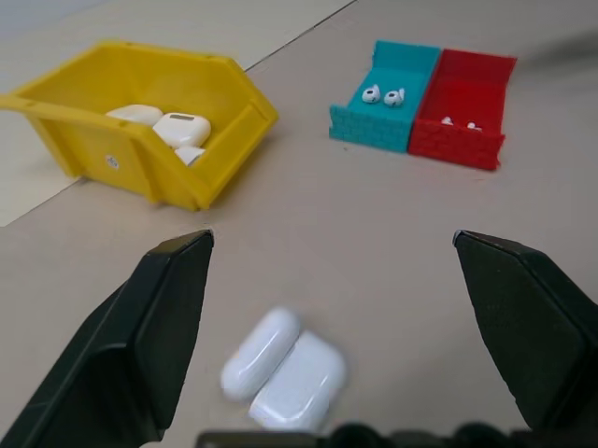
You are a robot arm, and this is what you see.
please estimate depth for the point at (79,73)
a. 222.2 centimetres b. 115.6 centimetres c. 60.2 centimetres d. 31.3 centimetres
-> d
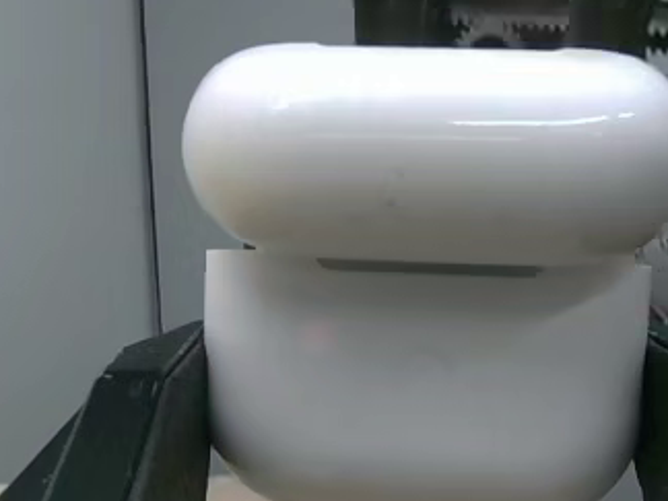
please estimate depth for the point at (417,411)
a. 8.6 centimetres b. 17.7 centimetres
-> a
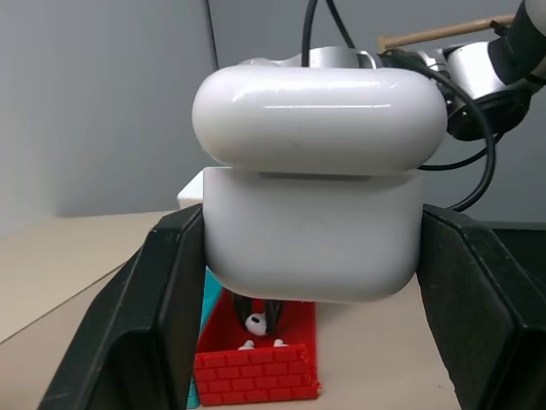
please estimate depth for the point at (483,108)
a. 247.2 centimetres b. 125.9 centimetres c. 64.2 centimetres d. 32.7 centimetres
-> d
